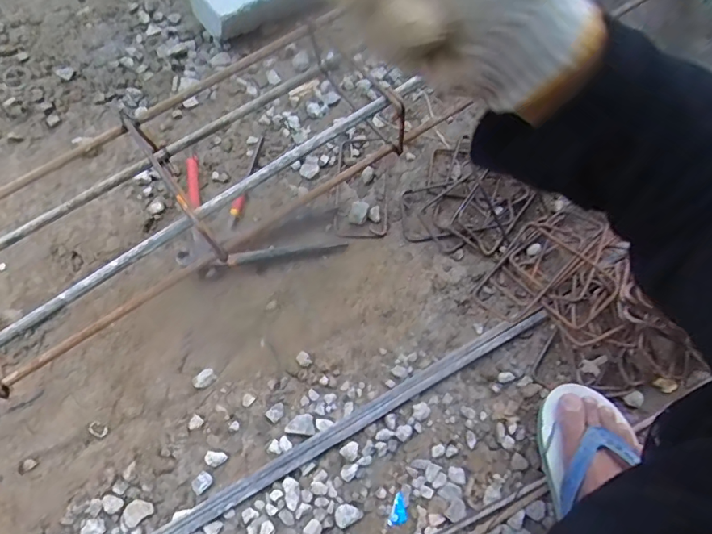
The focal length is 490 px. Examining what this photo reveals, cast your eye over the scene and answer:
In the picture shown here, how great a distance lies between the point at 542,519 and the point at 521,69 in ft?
1.640

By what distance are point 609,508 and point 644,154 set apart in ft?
0.594

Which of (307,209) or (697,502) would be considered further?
(307,209)

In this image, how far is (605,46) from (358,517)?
514mm

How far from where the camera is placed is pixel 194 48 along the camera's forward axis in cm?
79.3

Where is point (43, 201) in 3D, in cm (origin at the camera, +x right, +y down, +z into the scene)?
(-44.1, -9.3, 69.8)

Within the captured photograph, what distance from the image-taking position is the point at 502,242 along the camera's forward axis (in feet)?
2.183

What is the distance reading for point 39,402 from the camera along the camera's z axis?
61.9cm

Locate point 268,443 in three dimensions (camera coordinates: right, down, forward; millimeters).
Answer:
(-104, 210, 588)

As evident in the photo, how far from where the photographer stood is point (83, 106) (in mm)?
753

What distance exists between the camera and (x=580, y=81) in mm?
223

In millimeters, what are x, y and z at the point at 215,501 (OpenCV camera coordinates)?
(-157, 262, 551)

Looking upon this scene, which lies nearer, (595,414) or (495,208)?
(595,414)

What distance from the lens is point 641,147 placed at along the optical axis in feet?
0.863

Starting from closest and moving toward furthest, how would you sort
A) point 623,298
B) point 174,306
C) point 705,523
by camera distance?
point 705,523 → point 623,298 → point 174,306

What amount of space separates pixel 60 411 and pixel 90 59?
539 mm

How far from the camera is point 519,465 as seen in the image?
559mm

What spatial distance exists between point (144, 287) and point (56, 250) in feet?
0.451

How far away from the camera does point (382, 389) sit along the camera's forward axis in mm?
598

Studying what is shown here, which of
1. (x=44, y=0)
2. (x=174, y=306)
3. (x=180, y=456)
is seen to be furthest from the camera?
(x=44, y=0)

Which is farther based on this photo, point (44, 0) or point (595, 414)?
point (44, 0)

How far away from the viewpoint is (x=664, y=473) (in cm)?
22.2

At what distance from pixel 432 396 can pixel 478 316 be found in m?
0.119
